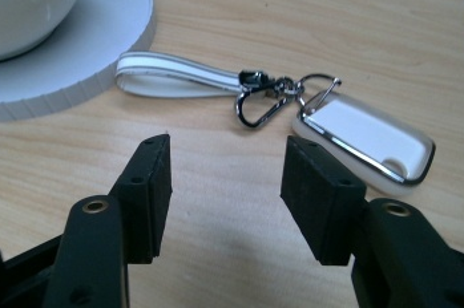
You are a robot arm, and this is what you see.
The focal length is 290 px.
Query: Splitting the image down the middle and listing items per half, on which half's list, right or left, does the keychain appear?
Result: right
Query: Does dragging the keychain leftward take it away from the middle of the image?
Result: no
